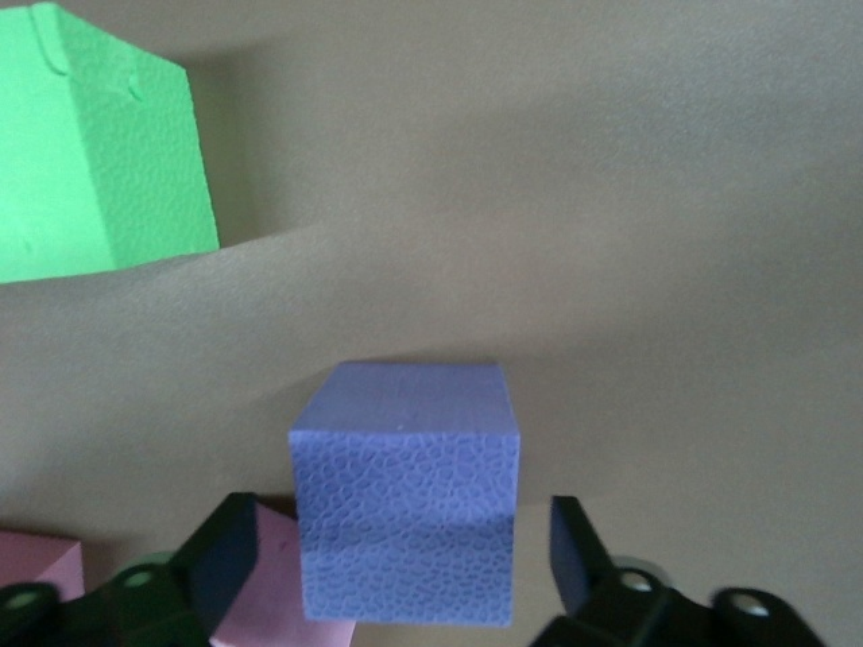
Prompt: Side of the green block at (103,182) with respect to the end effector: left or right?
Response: left

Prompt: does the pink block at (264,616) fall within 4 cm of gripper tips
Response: no

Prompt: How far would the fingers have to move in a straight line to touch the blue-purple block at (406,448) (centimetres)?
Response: around 4.4 cm

